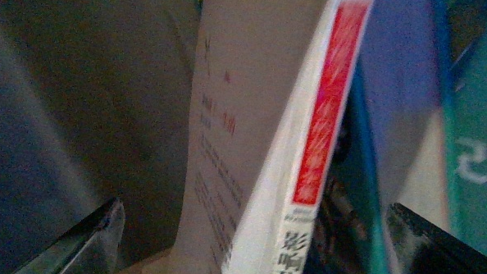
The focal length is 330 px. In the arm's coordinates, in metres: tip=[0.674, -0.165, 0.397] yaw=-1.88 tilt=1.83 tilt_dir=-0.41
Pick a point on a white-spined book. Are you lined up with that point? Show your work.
White-spined book: pixel (290, 212)
Spot straight below the gripper: (253, 212)
Error right in the image ≈ 0.009 m
Error up in the image ≈ -0.026 m
Image right, in the arm's axes = (cos(yaw), sin(yaw)) = (cos(-1.88), sin(-1.88)) = (-0.304, -0.953)
Image up, in the arm's axes = (-sin(yaw), cos(yaw)) = (0.953, -0.304)
Move = error right * image right + error up * image up = 0.009 * (-0.304, -0.953) + (-0.026) * (0.953, -0.304) = (-0.028, -0.001) m
New position = tip + move = (0.674, -0.165) + (-0.028, -0.001) = (0.646, -0.166) m
Distance to move = sqrt((-0.028)^2 + (-0.001)^2) = 0.028 m
Lined up (within 0.02 m)? 0.028 >= 0.02, so no
